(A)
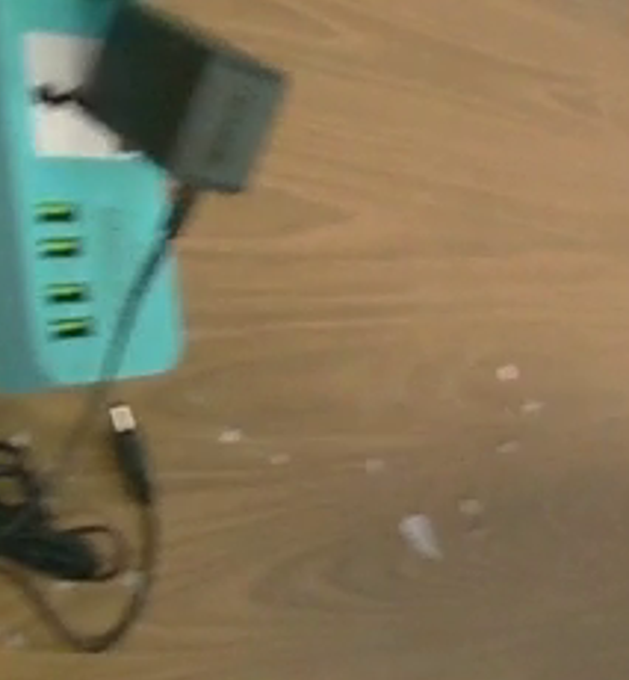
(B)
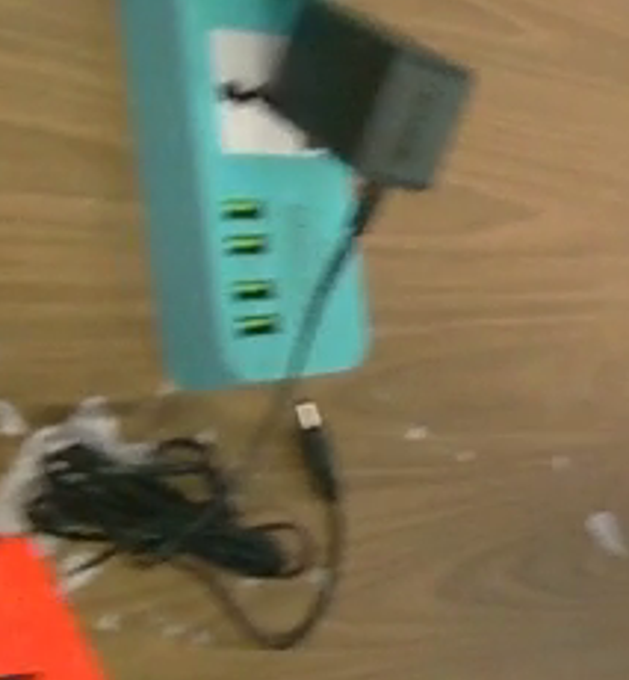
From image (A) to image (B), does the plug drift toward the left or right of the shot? right
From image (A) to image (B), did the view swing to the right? no
